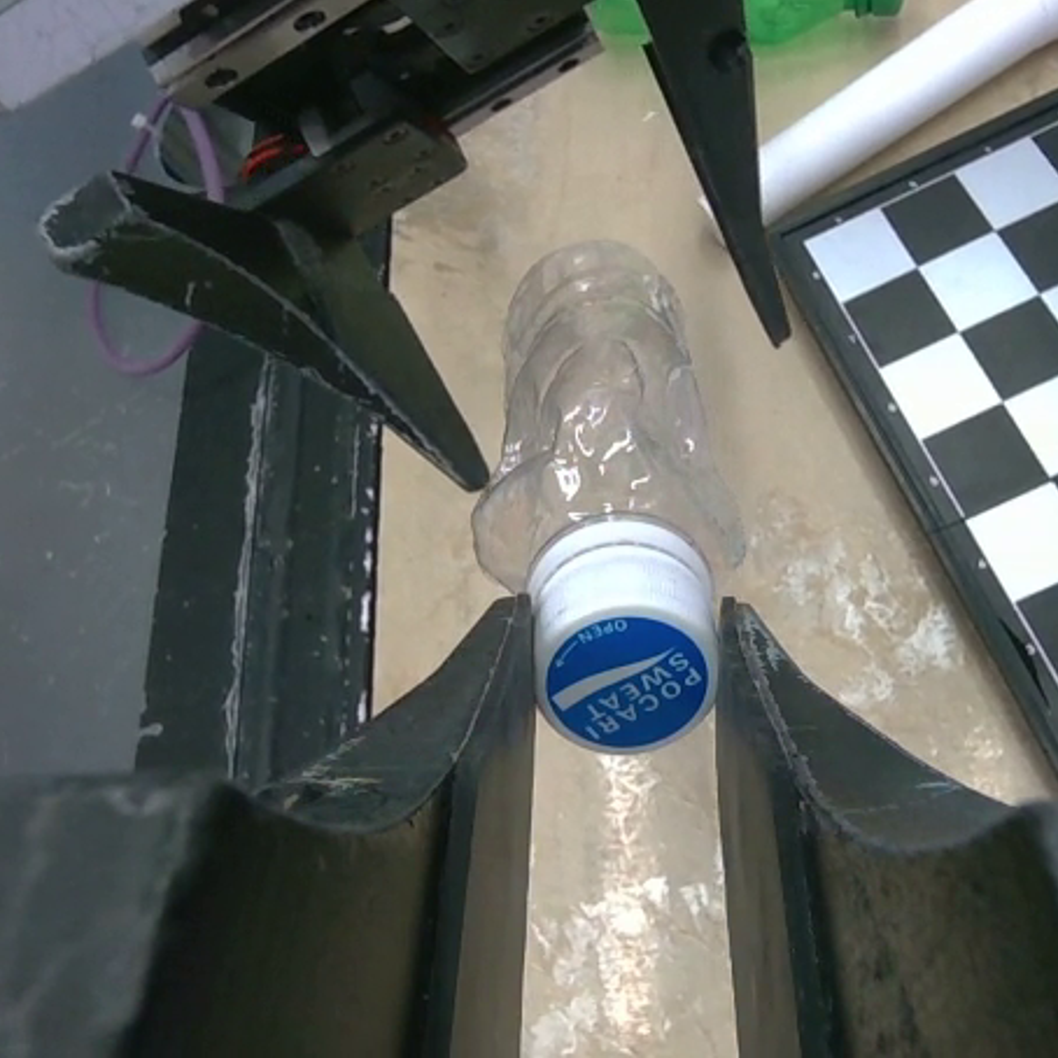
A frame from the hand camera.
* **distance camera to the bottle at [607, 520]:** 6.1 in.
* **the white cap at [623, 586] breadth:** 1.1 in.
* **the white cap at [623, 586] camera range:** 5.4 in.
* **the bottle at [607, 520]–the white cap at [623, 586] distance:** 0.8 in.
